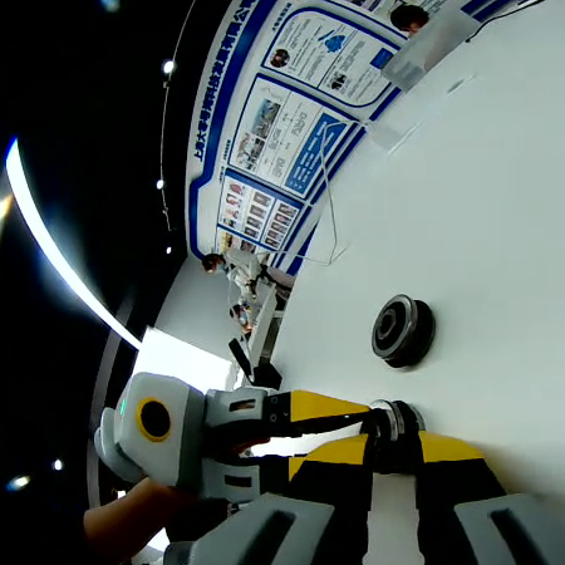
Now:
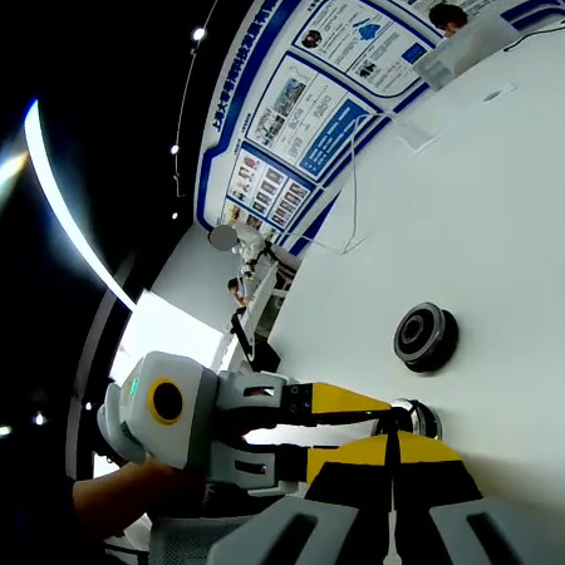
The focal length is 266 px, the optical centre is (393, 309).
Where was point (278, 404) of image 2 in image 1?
[260, 416]
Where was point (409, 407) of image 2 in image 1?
[387, 407]
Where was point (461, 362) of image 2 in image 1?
[438, 354]
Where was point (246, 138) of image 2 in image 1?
[229, 165]
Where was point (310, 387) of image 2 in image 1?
[289, 395]
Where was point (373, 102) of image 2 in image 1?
[348, 113]
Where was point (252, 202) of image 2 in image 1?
[244, 228]
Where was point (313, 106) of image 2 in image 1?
[290, 124]
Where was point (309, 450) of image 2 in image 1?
[290, 458]
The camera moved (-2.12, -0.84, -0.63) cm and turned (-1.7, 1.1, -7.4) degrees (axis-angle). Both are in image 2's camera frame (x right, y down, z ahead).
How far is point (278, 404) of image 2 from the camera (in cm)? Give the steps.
In image 1: (260, 416)
Lens distortion: too large to triangulate
Depth by eye ≈ 14.4 cm
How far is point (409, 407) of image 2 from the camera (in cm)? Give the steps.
In image 1: (387, 407)
Lens distortion: small
Without the rotation = (387, 407) rotated by (1.7, -1.1, 7.4) degrees = (370, 396)
Parallax in x = 370 - 409 = -39 px
Pixels from centre = 370 - 393 = -23 px
Depth = (focal length × move right - pixels from centre × move ahead) / parallax = (266 × (-2.12) - (-23) × (-0.63)) / (-39) = (-563.92 - 14.49) / (-39) = -578.41 / (-39) = 14.8 cm
